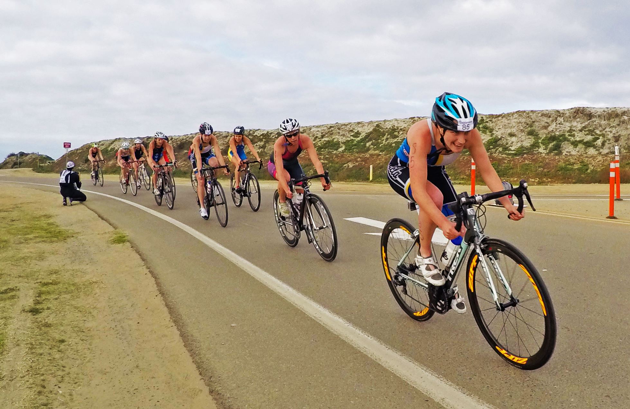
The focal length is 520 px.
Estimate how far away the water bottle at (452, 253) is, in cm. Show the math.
Edge pixels: (459, 236), (445, 266)
Real span: about 25.0 cm
Span in pixels = sqrt((459 - 445)^2 + (266 - 236)^2) = 33 px
Depth = focal length * real span / span in pixels = 520 * 25.0 / 33 = 393.9 cm
